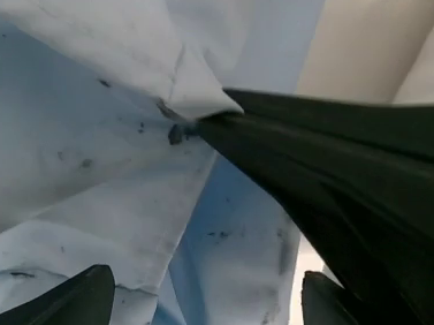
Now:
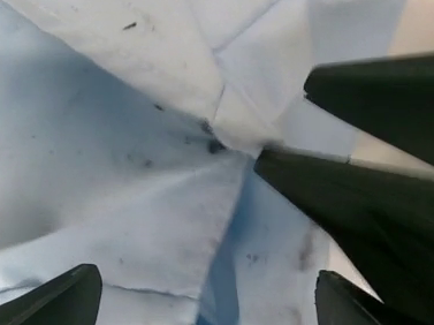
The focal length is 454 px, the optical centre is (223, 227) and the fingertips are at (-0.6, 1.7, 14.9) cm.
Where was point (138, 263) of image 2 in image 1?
[84, 254]
